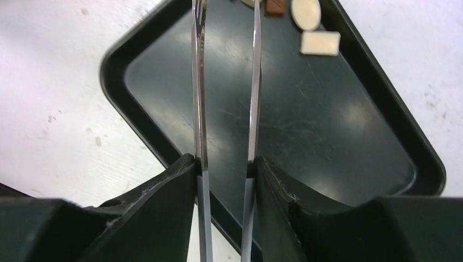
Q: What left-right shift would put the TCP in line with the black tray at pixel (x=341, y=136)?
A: Right: 13.2 centimetres.
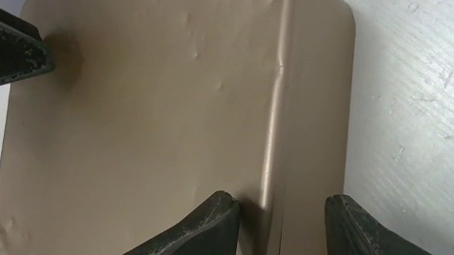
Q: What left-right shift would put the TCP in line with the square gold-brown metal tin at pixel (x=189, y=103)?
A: Left: 3.7 centimetres.
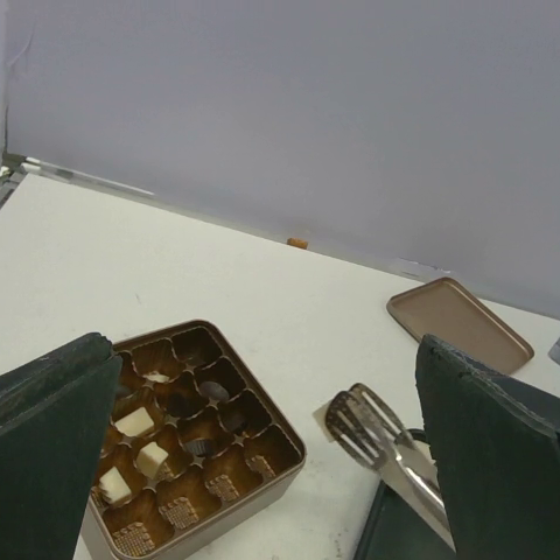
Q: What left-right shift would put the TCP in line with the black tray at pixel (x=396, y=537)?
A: Right: 11.7 centimetres.
